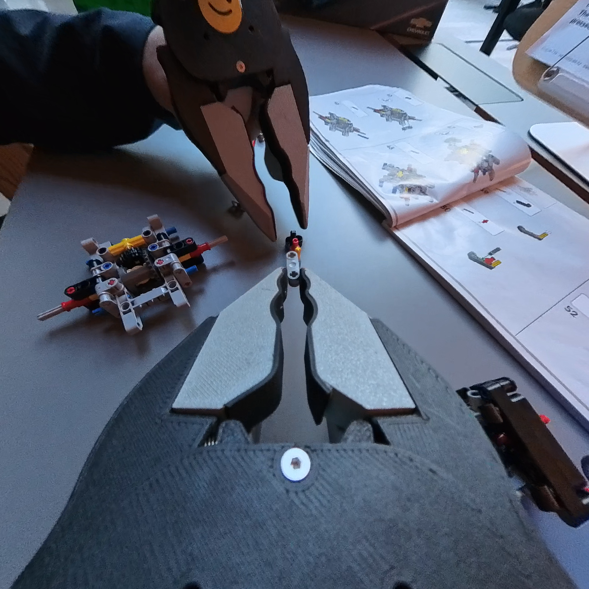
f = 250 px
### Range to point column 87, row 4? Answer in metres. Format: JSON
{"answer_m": 0.368}

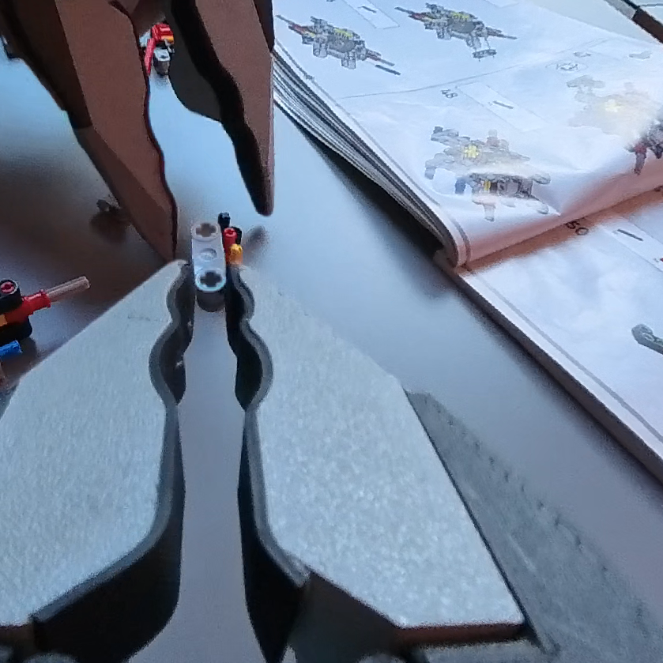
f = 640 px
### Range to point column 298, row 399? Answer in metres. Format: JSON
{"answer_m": 0.095}

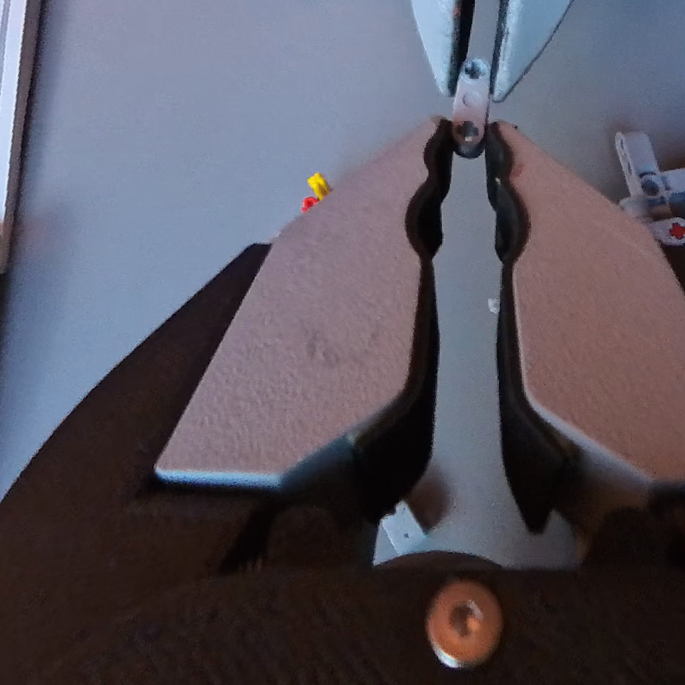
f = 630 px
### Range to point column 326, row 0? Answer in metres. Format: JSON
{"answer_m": 0.209}

